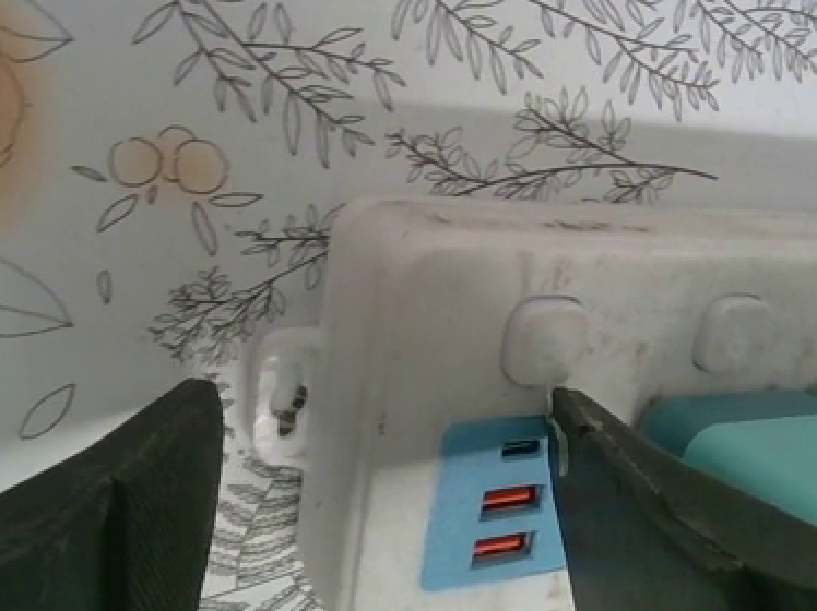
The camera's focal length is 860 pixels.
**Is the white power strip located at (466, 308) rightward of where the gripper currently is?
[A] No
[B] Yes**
[B] Yes

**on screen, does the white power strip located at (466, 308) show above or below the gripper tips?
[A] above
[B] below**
[A] above

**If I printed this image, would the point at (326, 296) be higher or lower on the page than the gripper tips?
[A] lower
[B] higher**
[B] higher

